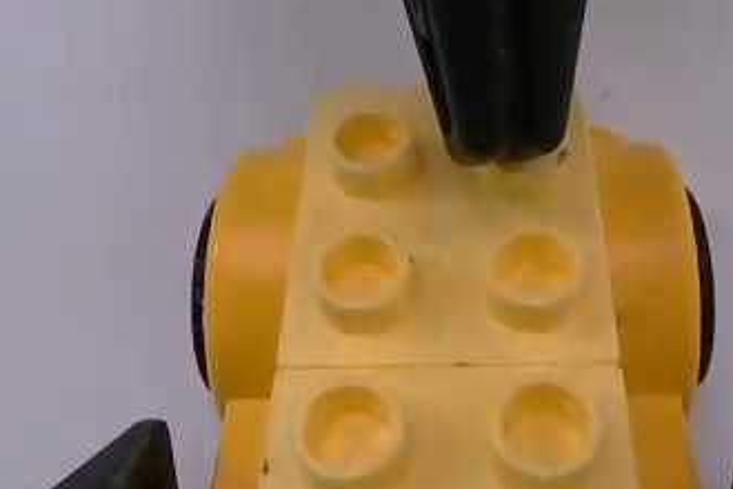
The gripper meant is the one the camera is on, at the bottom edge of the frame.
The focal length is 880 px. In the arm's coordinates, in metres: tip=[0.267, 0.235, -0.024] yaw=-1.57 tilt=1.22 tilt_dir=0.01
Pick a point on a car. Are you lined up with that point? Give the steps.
Car: at (263, 263)
Where the gripper would land if it went straight down: (460, 467)
Error right in the picture ≈ -0.022 m
Error up in the picture ≈ 0.017 m
Picture right, in the arm's axes = (cos(yaw), sin(yaw)) = (cos(-1.57), sin(-1.57)) = (0.001, -1.000)
Picture up, in the arm's axes = (-sin(yaw), cos(yaw)) = (1.000, 0.001)
Move = error right × picture right + error up × picture up = -0.022 × (0.001, -1.000) + 0.017 × (1.000, 0.001) = (0.017, 0.022) m
Target = tip + move = (0.267, 0.235) + (0.017, 0.022) = (0.284, 0.257) m
Distance to move = √(0.017² + 0.022²) = 0.028 m
Lined up (within 0.02 m)? 0.028 ≥ 0.02, so no
